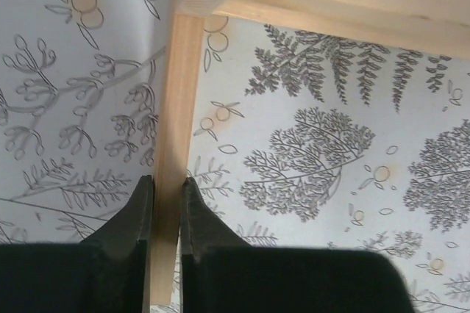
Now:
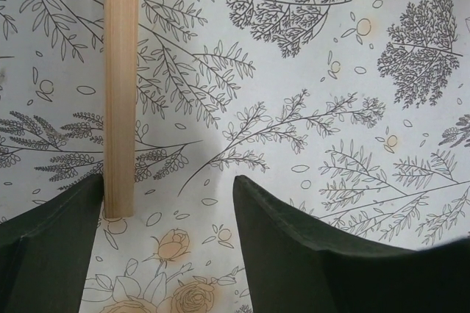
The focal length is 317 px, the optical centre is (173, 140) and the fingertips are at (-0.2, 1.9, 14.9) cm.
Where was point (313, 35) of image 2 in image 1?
[330, 195]
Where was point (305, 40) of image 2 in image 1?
[322, 202]
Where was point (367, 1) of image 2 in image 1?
[380, 151]
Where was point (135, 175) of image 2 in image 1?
out of view
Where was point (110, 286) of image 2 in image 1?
out of view
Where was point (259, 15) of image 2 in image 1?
[272, 194]
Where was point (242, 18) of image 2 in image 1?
[256, 202]
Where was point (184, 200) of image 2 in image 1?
out of view
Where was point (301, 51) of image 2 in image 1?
[320, 211]
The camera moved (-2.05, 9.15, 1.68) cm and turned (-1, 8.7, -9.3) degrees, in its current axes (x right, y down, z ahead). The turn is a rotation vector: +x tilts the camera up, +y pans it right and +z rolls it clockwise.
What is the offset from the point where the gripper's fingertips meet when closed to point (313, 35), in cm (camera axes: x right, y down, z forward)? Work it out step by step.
Match in image 1: (330, 195)
Lens distortion: small
With the camera's turn undone = (330, 195) rotated by (1, -8.7, 9.3) degrees = (264, 206)
Disparity in y = 206 - 35 = 171 px
Pixels from centre = 206 - 140 = 66 px
Depth = (focal length * move down - pixels from centre * move ahead) / disparity = (317 * 9.15 - 66 * 1.68) / 171 = (2900.55 - 110.88) / 171 = 2789.67 / 171 = 16.3 cm
Right of the camera = (x - centre x) * depth / focal length = (313 - 173) * 16.3 / 317 = 7.2 cm
Down from the camera = (y - centre y) * depth / focal length = (35 - 140) * 16.3 / 317 = -5.4 cm
From the fingertips = (right, down, depth) - fingertips = (7.2, -5.4, 16.3) - (-0.2, 1.9, 14.9) = (7.4, -7.3, 1.4) cm
If I closed now, would that point be between the fingertips? no
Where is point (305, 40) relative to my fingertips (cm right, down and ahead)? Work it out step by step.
Match in image 1: (322, 202)
Lens distortion: small
With the camera's turn undone = (322, 202) rotated by (1, -8.7, 9.3) degrees = (256, 211)
Disparity in y = 211 - 40 = 171 px
Pixels from centre = 211 - 140 = 71 px
Depth = (focal length * move down - pixels from centre * move ahead) / disparity = (317 * 9.15 - 71 * 1.68) / 171 = (2900.55 - 119.28) / 171 = 2781.27 / 171 = 16.3 cm
Right of the camera = (x - centre x) * depth / focal length = (305 - 173) * 16.3 / 317 = 6.8 cm
Down from the camera = (y - centre y) * depth / focal length = (40 - 140) * 16.3 / 317 = -5.1 cm
From the fingertips = (right, down, depth) - fingertips = (6.8, -5.1, 16.3) - (-0.2, 1.9, 14.9) = (7.0, -7.0, 1.4) cm
If I closed now, would that point be between the fingertips? no
